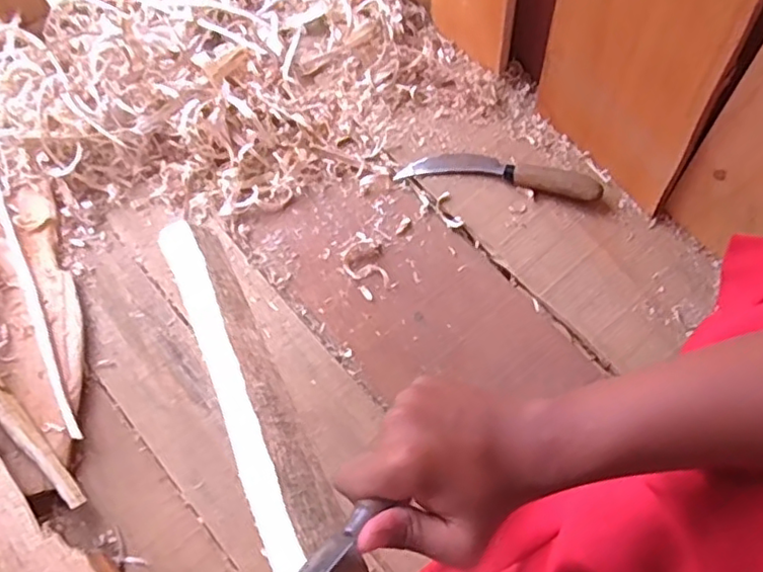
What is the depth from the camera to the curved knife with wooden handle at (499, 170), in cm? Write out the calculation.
Edge pixels: (400, 169), (603, 191)
Physical span parallel to the image plane: about 21.2 cm
Span in pixels = sqrt((603 - 400)^2 + (191 - 169)^2) = 204 px
Focal length: about 620 px
Distance = focal length * physical span / span in pixels = 620 * 21.2 / 204 = 64.4 cm
